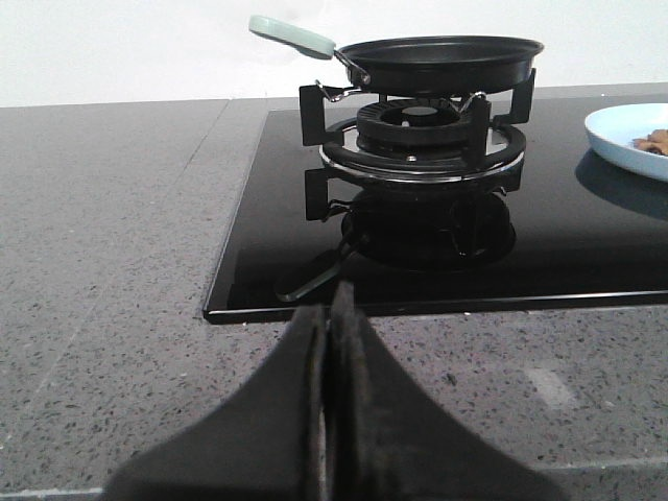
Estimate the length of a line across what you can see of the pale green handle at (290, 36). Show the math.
Actual span ≈ 6.5 cm
Opposite edges: (249, 20), (334, 54)
Span in the image = √((334 − 249)² + (54 − 20)²) = 92 px
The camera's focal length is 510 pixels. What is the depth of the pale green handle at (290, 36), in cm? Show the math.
Depth = focal length × actual span ÷ span in the image = 510 × 6.5 ÷ 92 = 36.0 cm
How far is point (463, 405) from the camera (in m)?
0.20
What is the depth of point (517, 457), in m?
0.17
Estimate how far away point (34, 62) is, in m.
0.67
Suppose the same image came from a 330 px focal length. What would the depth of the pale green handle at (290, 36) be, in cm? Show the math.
Depth = focal length × actual span ÷ span in the image = 330 × 6.5 ÷ 92 = 23.3 cm
